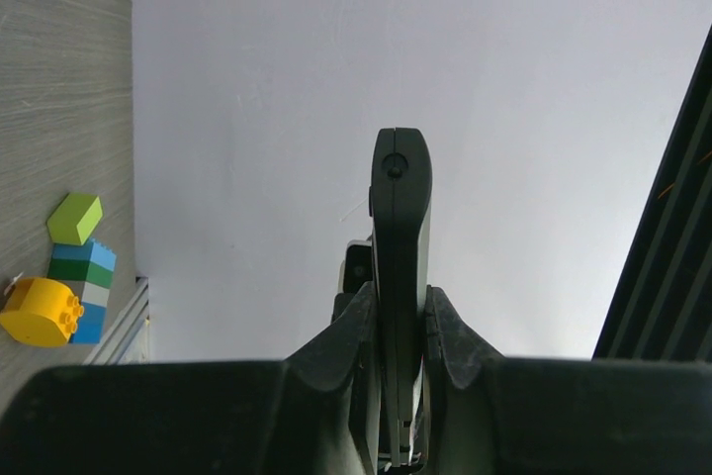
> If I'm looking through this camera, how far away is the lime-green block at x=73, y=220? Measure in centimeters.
39.7 cm, roughly.
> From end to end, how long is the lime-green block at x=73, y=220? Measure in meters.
0.055 m end to end.
